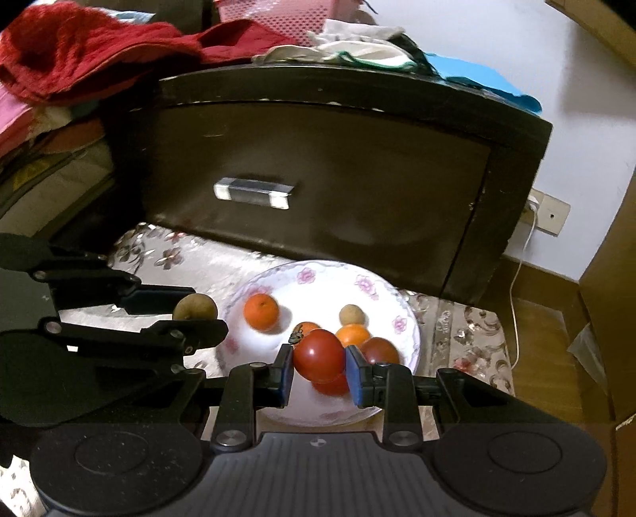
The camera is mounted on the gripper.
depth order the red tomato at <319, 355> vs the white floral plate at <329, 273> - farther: The white floral plate.
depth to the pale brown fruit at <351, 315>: 272 mm.
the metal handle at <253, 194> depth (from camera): 295 mm.
